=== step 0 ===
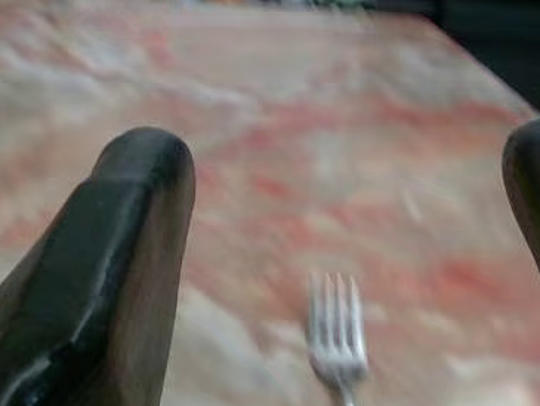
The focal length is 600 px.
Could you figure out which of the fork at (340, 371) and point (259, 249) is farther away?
Farther: point (259, 249)
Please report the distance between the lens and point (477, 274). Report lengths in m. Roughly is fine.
I'd estimate 0.31 m.
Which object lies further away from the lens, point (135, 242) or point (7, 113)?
Point (7, 113) is the farther one.
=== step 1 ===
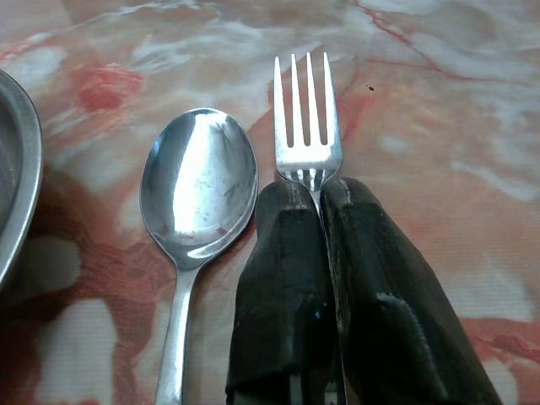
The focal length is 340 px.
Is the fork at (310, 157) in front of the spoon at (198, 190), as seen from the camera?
Nope.
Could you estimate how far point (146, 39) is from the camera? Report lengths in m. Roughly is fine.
Approximately 0.20 m.
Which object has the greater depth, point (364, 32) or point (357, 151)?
Point (364, 32) is more distant.
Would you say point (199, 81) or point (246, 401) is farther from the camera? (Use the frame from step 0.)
Point (199, 81), I'd say.
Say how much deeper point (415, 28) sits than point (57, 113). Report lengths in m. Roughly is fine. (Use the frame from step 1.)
That's about 0.05 m.
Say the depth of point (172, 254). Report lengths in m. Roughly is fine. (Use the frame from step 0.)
It's about 0.09 m away.
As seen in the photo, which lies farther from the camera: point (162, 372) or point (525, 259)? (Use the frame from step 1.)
Point (525, 259), I'd say.
